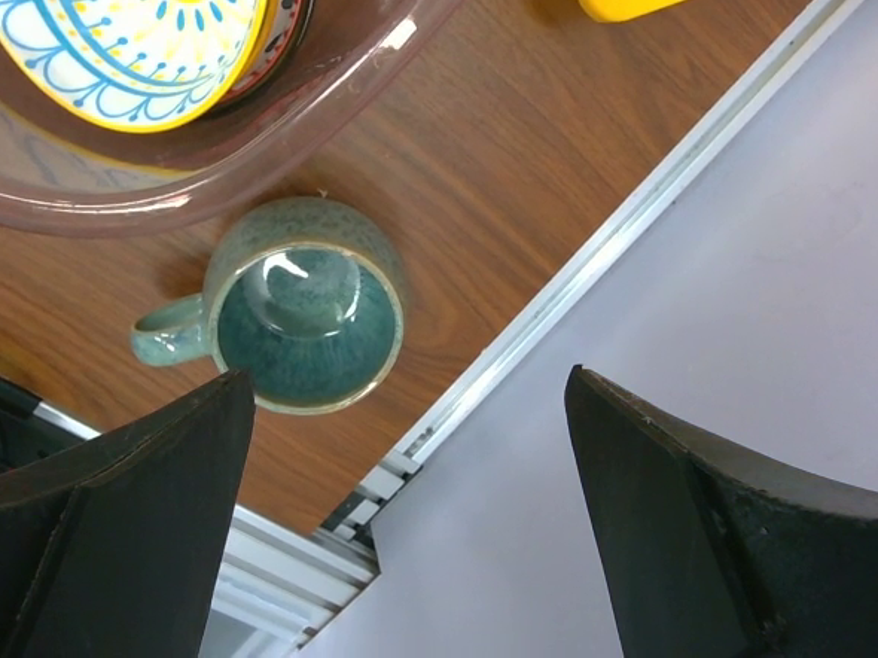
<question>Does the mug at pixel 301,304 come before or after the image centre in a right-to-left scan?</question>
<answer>after</answer>
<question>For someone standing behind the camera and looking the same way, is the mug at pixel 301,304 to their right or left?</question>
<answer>left</answer>
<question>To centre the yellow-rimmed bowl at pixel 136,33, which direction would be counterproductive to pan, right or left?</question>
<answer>right</answer>
